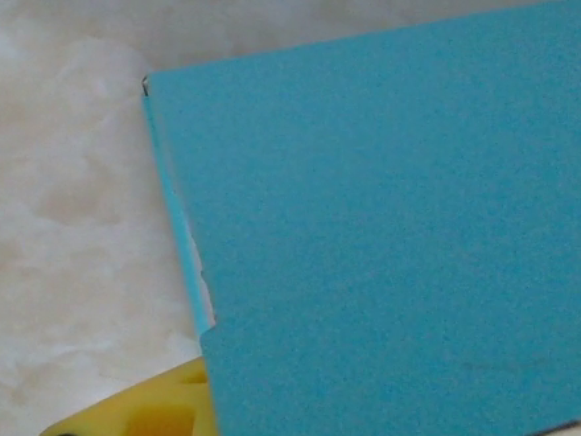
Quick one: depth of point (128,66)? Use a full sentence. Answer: The camera sees point (128,66) at a depth of 20.1 cm.
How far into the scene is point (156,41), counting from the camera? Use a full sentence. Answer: From the lens, point (156,41) is about 20.2 cm away.
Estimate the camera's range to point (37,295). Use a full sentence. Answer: The camera's distance to point (37,295) comes out to 20.5 cm.
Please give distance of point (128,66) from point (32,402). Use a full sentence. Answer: As the crow flies, point (128,66) to point (32,402) is 14.5 cm.
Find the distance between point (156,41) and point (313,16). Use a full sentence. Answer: As the crow flies, point (156,41) to point (313,16) is 6.7 cm.
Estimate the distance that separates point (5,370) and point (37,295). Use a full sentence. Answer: Measured in 3D, the distance from point (5,370) to point (37,295) is 3.4 cm.
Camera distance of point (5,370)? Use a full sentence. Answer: From where the picture was taken, point (5,370) is about 20.6 cm away.
